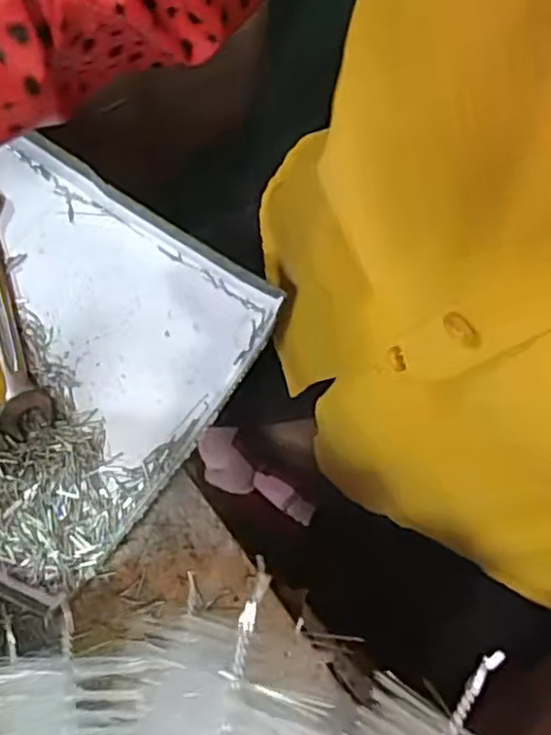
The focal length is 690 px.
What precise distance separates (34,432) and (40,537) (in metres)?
0.063

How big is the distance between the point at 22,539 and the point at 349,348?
0.729ft

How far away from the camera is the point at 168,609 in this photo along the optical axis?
0.389 metres

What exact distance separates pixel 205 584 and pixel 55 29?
30.1 cm

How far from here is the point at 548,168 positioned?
0.691ft

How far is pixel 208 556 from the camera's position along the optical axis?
1.319ft

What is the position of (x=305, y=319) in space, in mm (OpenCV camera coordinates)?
(15, -31, 455)

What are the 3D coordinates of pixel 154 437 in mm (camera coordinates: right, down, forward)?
(-77, 43, 412)

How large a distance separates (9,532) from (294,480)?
27.3cm

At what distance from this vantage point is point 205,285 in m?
0.453

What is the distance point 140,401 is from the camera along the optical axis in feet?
1.364

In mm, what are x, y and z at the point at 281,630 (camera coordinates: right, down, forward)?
(0, 149, 392)

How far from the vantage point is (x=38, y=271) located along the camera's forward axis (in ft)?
1.422

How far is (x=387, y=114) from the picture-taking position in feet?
0.857

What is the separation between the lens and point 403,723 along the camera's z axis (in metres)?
0.265

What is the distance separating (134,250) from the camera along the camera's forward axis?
0.452 m

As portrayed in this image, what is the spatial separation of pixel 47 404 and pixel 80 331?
53 mm
